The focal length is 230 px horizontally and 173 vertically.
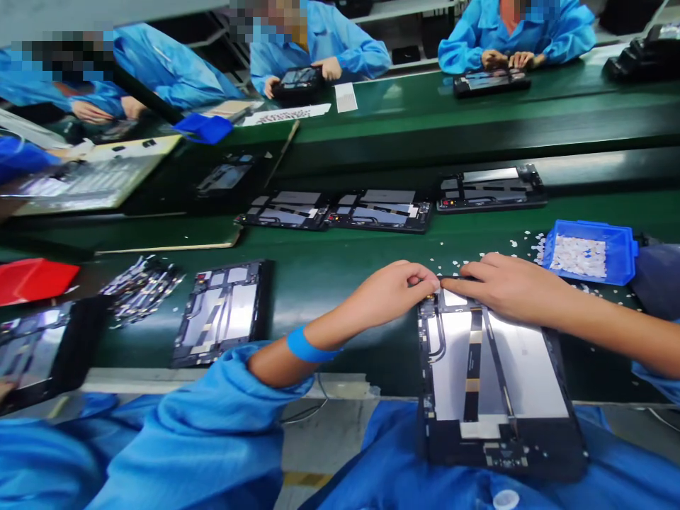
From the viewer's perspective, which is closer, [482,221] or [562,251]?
[562,251]

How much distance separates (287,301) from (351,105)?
0.940 meters

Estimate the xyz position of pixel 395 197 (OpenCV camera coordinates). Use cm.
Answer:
(13.3, -18.5, 54.2)

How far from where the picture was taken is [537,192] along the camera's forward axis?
0.388 meters

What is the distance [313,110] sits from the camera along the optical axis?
939 millimetres

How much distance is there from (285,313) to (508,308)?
448mm

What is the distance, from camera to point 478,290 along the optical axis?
0.688 feet

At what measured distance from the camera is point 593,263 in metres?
0.281

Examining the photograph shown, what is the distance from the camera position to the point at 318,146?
844 mm

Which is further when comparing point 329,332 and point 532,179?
point 532,179

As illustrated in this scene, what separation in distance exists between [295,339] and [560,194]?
0.596m

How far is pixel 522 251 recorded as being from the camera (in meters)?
0.358

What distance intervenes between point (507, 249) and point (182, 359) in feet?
2.251

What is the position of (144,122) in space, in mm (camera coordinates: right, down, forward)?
(-768, -742, 1332)

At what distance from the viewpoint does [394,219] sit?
0.510m

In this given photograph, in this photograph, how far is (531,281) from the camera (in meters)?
0.175

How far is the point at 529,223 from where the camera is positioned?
0.377 m

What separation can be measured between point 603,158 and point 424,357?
0.727 m

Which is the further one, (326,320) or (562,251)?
(562,251)

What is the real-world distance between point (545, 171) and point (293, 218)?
2.084ft

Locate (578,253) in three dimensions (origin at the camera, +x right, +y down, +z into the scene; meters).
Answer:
(0.441, -0.004, 0.301)
